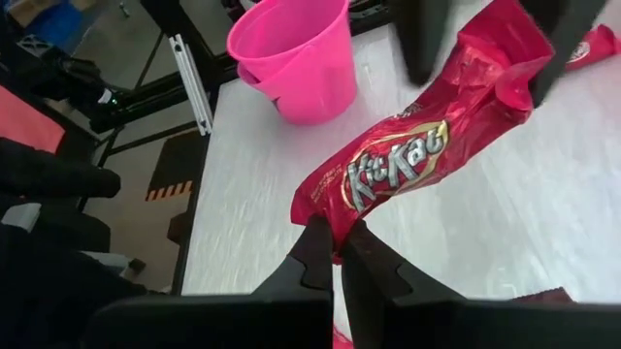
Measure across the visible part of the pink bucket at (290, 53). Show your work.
Actual size ≈ 13.3 cm
Edge pixels: (238, 62), (353, 62)
Apparent size = 353 - 238 = 115 px
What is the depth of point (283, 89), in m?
0.348
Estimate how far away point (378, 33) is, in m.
0.471
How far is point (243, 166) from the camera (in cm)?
41.1
